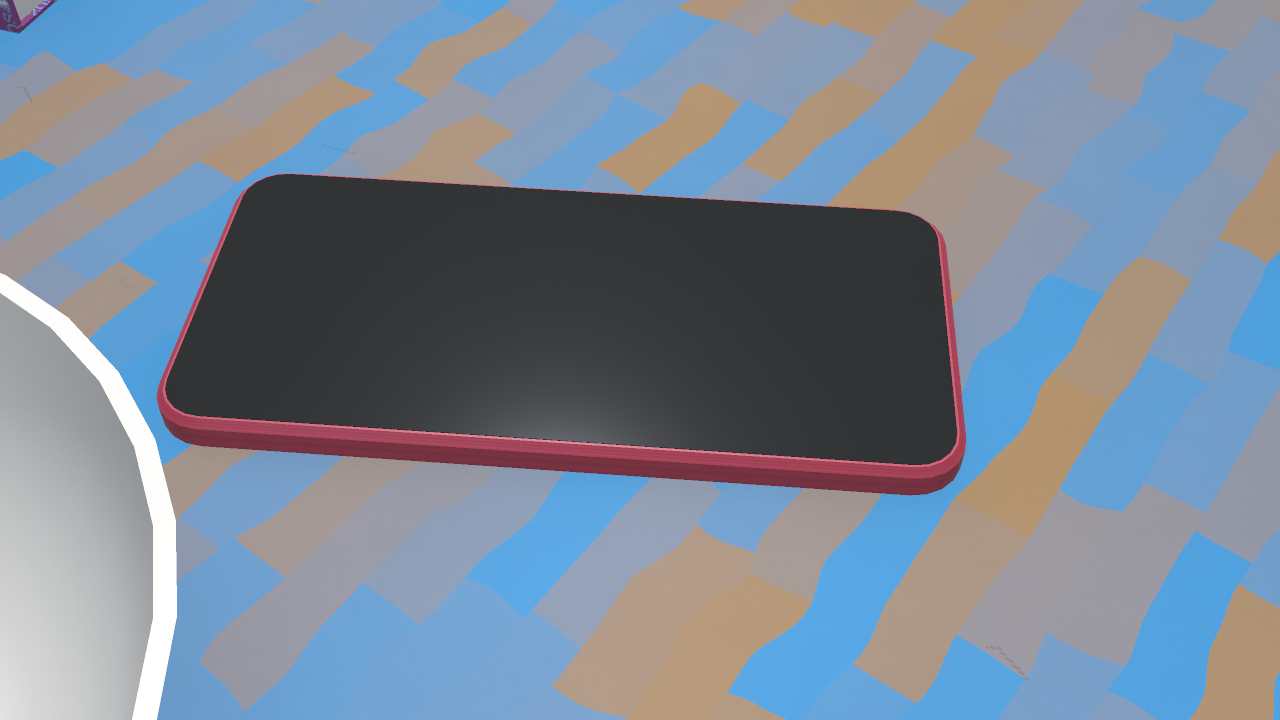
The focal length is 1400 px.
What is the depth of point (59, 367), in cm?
21.4
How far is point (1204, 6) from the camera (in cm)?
37.6
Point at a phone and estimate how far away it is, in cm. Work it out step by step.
Location: (575, 335)
Opposite edges: (193, 303), (957, 356)
Size in the image = √((957 - 193)² + (356 - 303)²) = 766 px
True size ≈ 15.3 cm
Depth = focal length × true size / size in the image = 1400 × 15.3 / 766 = 28.0 cm
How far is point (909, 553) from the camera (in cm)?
25.3
